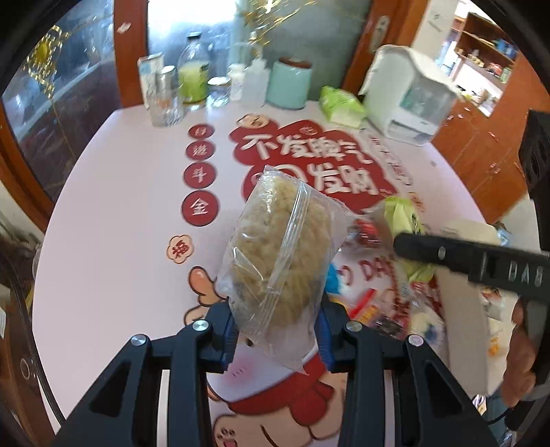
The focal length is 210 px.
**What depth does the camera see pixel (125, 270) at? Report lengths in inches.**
about 8.5 in

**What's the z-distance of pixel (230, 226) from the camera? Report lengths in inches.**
about 10.8 in

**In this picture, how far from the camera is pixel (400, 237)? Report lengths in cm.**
about 12.1 cm

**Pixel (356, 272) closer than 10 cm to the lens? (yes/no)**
no

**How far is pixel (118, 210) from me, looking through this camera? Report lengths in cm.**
about 25.5 cm

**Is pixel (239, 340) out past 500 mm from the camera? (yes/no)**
no

